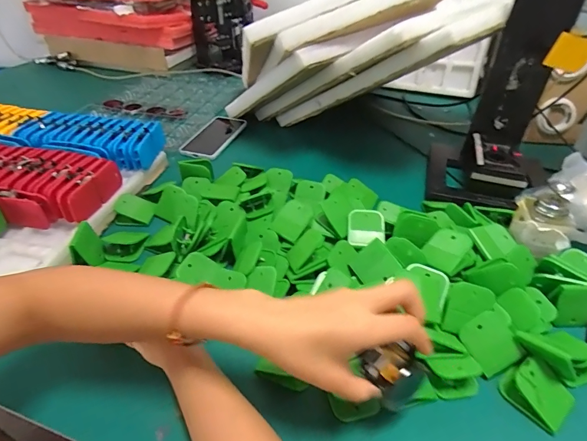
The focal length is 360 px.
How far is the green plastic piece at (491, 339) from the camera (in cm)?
37.4
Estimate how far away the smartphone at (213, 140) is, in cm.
77.8
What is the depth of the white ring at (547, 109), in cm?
74.7
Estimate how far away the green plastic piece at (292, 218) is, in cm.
49.4
